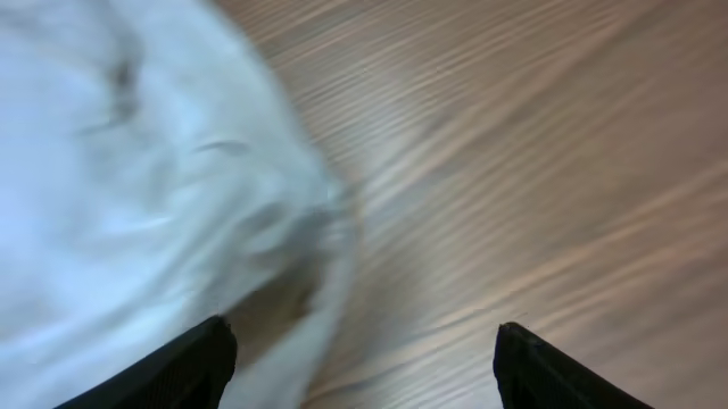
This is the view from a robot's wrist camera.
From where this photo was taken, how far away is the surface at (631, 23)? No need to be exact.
~25 centimeters
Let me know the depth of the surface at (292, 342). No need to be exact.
~24 centimeters
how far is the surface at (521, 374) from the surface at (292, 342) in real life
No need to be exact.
~18 centimeters
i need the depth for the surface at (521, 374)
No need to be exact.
~8 centimeters
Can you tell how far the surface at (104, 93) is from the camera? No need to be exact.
~21 centimeters
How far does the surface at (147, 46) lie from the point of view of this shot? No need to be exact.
~22 centimeters
